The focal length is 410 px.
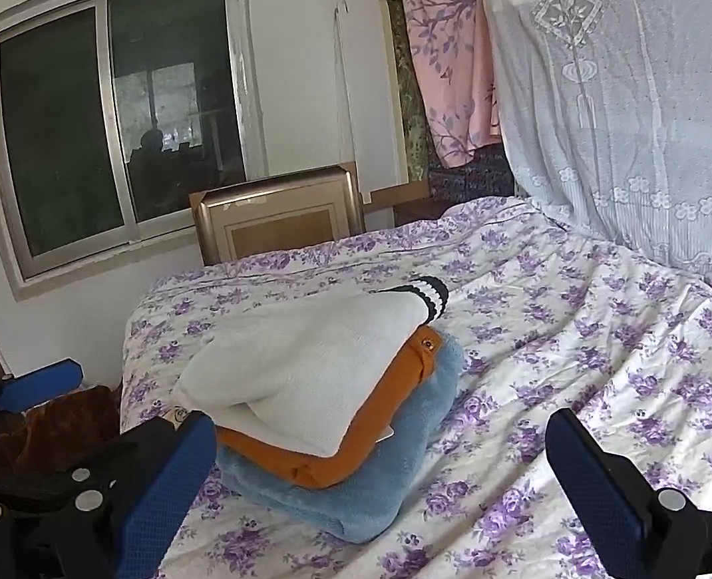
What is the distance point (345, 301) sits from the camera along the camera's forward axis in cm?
37.0

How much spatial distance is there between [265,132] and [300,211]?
1.137 ft

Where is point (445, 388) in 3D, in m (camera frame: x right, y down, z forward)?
(0.093, 0.105, 0.417)

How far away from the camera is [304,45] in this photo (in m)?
1.384

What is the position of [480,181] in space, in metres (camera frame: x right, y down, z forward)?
(0.439, -0.387, 1.381)

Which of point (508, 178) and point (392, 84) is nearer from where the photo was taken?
point (508, 178)

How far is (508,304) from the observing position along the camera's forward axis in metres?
0.626

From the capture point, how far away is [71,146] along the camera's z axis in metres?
1.281

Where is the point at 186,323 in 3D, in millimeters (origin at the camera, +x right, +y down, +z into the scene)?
(-300, 58, 683)

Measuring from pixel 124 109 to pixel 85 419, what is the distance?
4.050ft

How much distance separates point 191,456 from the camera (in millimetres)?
95

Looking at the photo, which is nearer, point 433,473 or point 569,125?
point 433,473

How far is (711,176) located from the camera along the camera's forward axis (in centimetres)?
51.1

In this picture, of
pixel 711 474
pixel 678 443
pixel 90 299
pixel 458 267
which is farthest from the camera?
pixel 90 299

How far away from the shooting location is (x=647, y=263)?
2.044ft

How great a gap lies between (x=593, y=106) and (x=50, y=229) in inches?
74.50

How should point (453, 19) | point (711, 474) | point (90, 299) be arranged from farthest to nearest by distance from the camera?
point (90, 299) → point (453, 19) → point (711, 474)

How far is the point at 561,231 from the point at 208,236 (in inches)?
46.99

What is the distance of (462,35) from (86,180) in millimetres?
1517

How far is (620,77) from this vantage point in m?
0.615

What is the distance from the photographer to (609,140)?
0.702m

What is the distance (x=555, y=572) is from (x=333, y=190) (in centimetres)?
149.2
